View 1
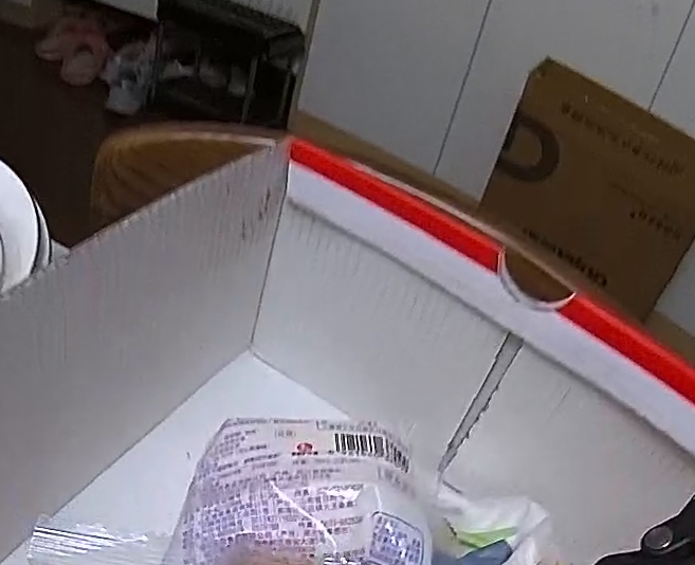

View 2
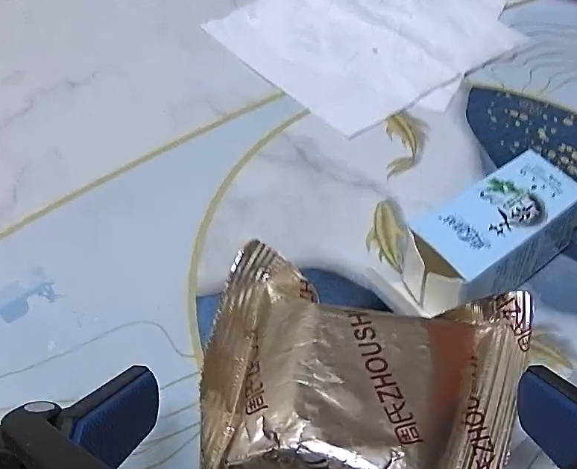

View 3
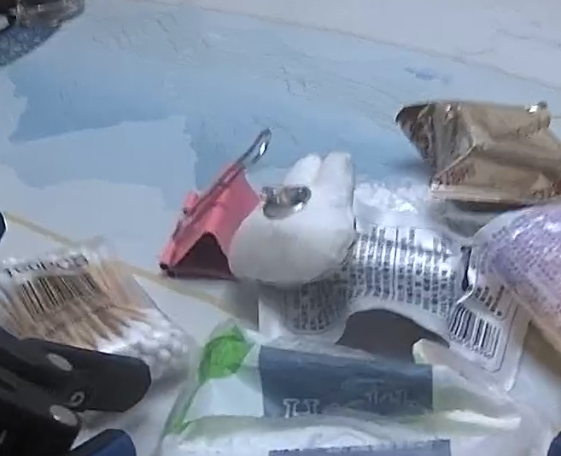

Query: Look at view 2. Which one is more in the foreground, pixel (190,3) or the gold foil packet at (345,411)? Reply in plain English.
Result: The closer one is the gold foil packet at (345,411).
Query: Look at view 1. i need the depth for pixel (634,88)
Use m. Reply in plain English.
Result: Looks like 1.62 m.
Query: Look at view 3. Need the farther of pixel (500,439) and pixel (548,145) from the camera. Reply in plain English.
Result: I think pixel (548,145).
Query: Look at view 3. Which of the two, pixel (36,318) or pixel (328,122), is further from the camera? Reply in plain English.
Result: Looks like pixel (328,122).
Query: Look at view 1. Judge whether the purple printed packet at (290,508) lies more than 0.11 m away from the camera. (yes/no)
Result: yes
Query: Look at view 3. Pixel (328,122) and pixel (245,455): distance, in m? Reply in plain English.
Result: About 0.25 m, straight-line.
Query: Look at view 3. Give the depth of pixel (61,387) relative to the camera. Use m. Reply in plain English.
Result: Approximately 0.15 m.
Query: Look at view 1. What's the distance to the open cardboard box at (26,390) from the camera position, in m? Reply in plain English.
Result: 0.21 m or so.
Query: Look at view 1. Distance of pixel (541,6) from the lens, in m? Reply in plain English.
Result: That's 1.65 m.
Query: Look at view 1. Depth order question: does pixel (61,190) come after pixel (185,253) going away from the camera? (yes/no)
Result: yes
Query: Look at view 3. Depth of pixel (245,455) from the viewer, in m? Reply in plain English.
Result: Approximately 0.16 m.
